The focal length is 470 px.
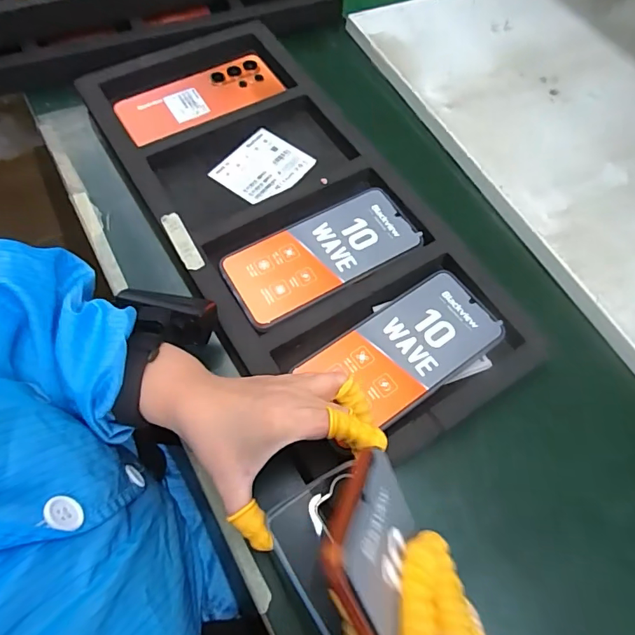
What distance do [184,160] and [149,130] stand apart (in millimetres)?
48

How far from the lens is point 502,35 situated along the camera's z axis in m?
0.576

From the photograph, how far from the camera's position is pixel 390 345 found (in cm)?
37.8

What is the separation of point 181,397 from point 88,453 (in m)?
0.061

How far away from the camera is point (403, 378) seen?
36.5 cm

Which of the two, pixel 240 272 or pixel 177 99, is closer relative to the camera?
pixel 240 272

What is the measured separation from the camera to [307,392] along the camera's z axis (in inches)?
12.10

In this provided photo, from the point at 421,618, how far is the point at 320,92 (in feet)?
1.566

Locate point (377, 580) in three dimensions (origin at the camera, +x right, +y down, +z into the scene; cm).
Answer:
(2.8, 12.1, 21.5)

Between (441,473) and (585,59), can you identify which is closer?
(441,473)

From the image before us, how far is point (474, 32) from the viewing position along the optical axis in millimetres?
575

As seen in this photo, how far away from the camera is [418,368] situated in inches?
14.53

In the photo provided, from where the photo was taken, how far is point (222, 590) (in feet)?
1.468

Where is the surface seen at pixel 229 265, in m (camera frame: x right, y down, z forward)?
(-0.077, -0.045, 0.405)

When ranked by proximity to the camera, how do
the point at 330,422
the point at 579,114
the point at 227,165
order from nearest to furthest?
1. the point at 330,422
2. the point at 227,165
3. the point at 579,114

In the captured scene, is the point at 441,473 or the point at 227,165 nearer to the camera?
the point at 441,473

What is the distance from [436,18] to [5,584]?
0.684 meters

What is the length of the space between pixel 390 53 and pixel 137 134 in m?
0.302

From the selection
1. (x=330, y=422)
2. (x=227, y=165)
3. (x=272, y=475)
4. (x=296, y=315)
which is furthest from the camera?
(x=227, y=165)

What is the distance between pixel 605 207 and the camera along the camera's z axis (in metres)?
0.467

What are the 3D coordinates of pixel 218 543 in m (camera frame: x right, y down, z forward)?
(-0.095, 0.217, 0.447)

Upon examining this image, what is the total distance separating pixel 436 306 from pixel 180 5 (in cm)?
46.6

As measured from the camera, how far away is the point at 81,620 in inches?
8.39
